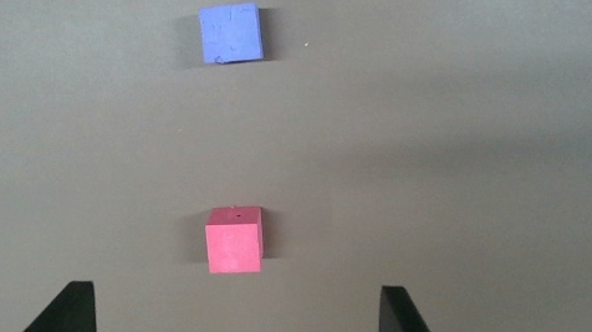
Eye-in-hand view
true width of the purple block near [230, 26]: 0.061 m
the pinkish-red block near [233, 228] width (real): 0.063 m
